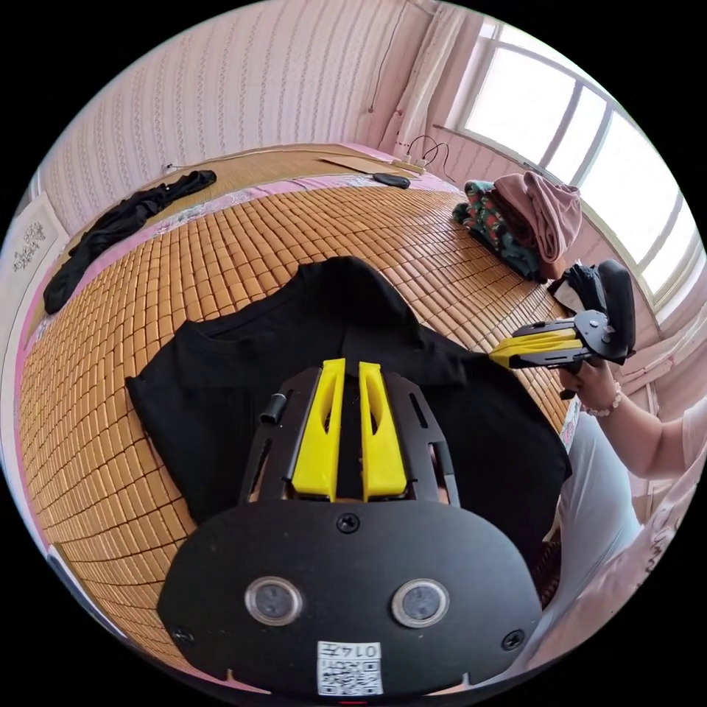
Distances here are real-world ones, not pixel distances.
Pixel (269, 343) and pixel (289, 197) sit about 495 millimetres from each other.
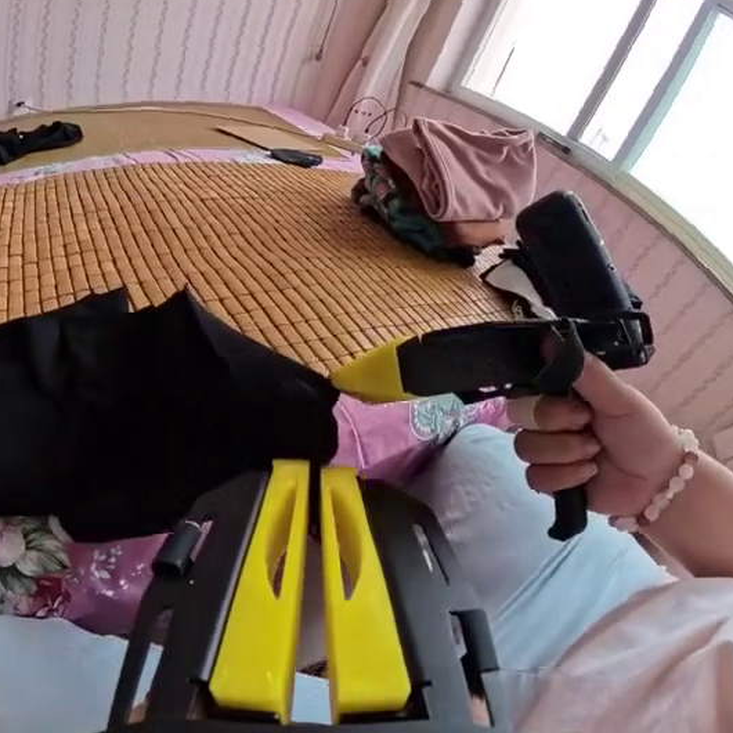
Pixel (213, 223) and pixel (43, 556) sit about 701 millimetres from each other.
